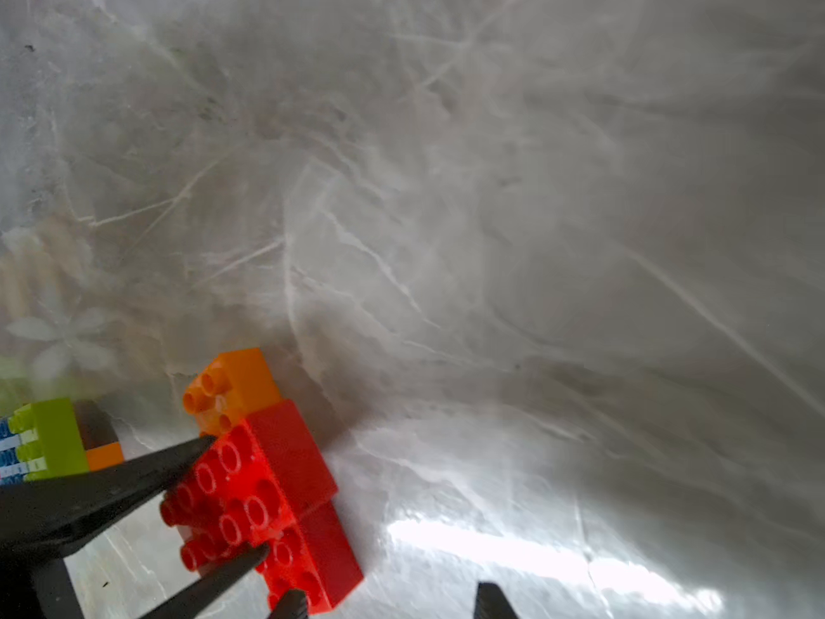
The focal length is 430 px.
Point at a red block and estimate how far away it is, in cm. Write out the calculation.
Location: (311, 561)
Endpoints: (266, 583), (350, 547)
Size in the image = √((350 - 266)² + (583 - 547)²) = 91 px
Actual size ≈ 3.3 cm
Distance = focal length × actual size / size in the image = 430 × 3.3 / 91 = 15.6 cm
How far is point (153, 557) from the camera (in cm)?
26.6
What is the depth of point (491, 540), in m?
0.13
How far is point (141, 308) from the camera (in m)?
0.23
